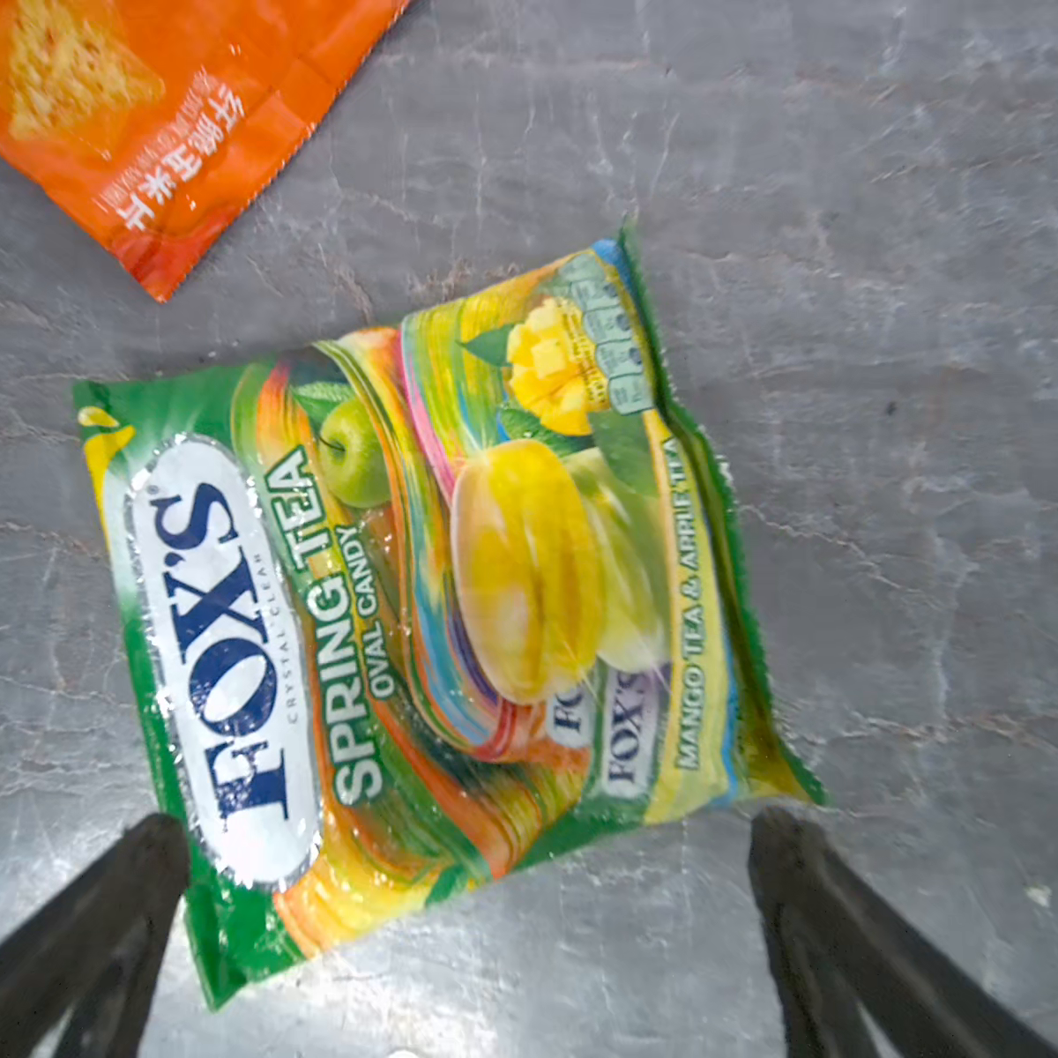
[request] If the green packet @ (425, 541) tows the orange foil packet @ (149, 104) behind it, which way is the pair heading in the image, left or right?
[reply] right
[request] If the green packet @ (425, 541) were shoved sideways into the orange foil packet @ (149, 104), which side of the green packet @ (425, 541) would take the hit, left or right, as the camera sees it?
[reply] left
